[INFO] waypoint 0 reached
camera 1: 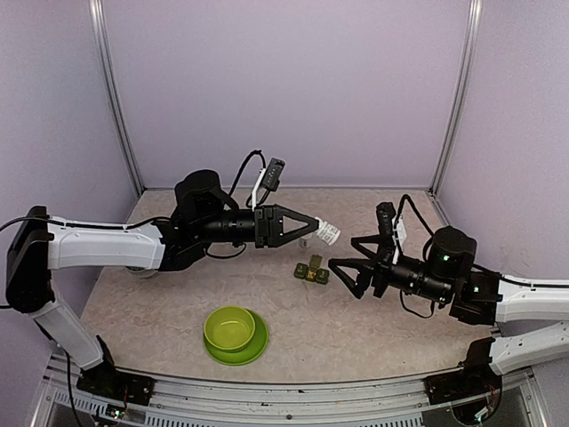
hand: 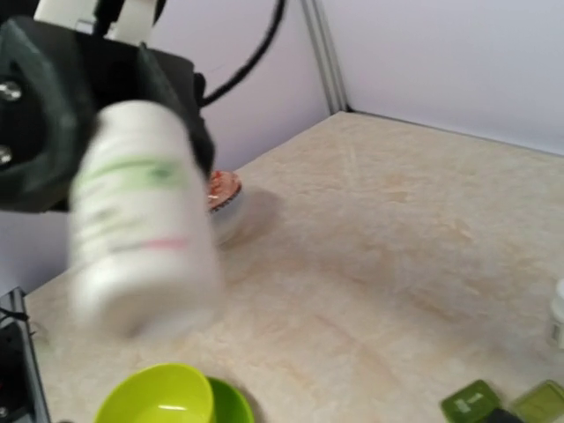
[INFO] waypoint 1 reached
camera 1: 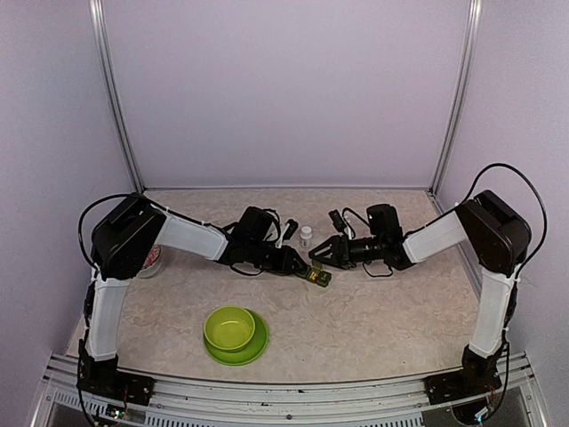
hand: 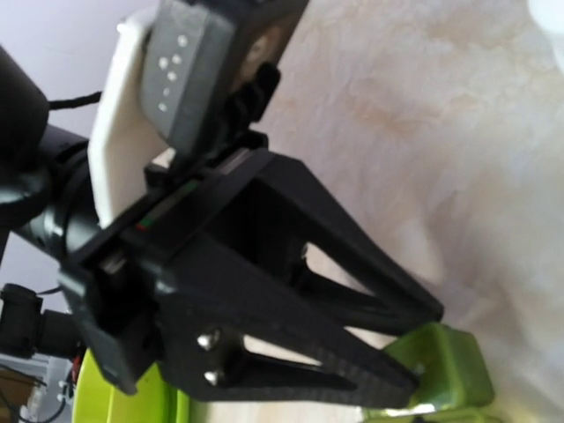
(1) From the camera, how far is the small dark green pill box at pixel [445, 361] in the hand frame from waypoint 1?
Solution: The depth is 0.124 meters.
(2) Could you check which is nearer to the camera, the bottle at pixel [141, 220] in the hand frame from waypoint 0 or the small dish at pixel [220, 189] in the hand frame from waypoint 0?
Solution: The bottle is in front.
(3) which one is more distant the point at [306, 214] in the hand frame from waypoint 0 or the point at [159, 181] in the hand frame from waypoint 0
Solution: The point at [306, 214] in the hand frame from waypoint 0, by depth.
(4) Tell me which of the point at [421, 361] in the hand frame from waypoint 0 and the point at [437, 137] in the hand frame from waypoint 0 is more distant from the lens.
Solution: The point at [437, 137] in the hand frame from waypoint 0 is further.
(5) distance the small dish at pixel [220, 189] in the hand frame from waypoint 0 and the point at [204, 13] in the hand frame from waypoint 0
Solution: Around 0.345 meters.
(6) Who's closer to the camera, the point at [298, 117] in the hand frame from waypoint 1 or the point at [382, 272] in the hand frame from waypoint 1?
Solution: The nearer one is the point at [382, 272] in the hand frame from waypoint 1.
